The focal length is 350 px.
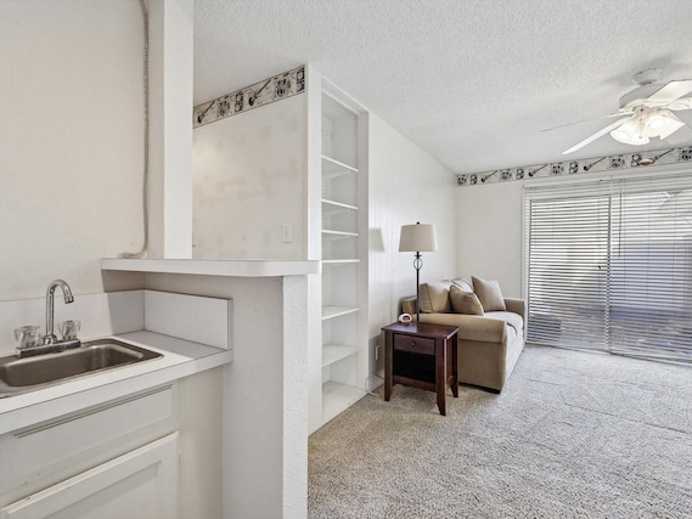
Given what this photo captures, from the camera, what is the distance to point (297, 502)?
41.8 inches

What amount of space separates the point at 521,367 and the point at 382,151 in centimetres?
256

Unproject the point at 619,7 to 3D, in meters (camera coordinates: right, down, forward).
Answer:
(1.27, -1.17, 1.67)

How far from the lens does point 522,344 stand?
403 centimetres

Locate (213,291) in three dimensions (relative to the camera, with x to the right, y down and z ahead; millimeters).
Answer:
(-464, 110, 1191)

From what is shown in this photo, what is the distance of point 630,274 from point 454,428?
10.5 ft

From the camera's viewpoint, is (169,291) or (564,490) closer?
(169,291)

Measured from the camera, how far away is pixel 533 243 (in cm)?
459

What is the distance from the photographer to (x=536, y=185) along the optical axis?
14.9ft

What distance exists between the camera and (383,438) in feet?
7.06

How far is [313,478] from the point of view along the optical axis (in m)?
1.76

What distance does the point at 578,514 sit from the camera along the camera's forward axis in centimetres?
156

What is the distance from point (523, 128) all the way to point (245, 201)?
2589 millimetres

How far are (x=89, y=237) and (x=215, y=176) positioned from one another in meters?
1.47

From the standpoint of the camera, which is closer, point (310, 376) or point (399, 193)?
point (310, 376)

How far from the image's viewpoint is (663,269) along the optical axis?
3890mm

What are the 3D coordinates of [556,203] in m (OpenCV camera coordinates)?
(2.62, -0.70, 4.45)

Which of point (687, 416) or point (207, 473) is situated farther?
point (687, 416)

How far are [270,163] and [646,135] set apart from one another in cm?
256

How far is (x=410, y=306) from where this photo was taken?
324cm

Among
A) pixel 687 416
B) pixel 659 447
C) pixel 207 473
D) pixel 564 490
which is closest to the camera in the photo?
pixel 207 473

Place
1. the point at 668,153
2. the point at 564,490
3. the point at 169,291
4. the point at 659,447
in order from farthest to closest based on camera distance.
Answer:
1. the point at 668,153
2. the point at 659,447
3. the point at 564,490
4. the point at 169,291

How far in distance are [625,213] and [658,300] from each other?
3.31ft
